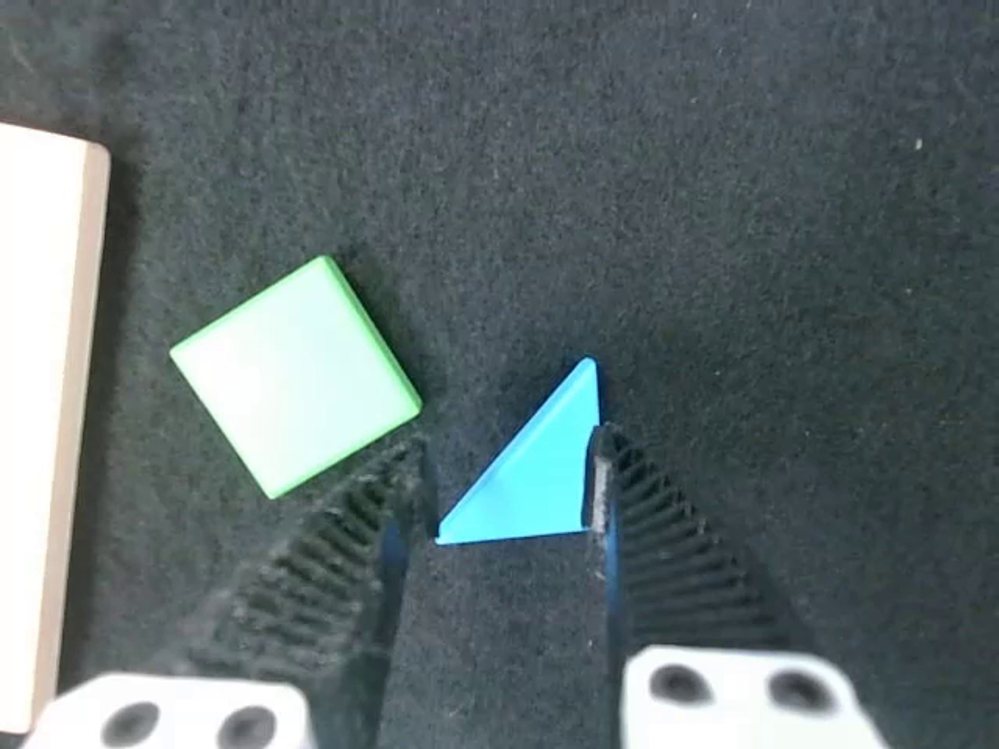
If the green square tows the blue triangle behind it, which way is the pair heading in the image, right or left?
left
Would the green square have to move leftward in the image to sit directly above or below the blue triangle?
no
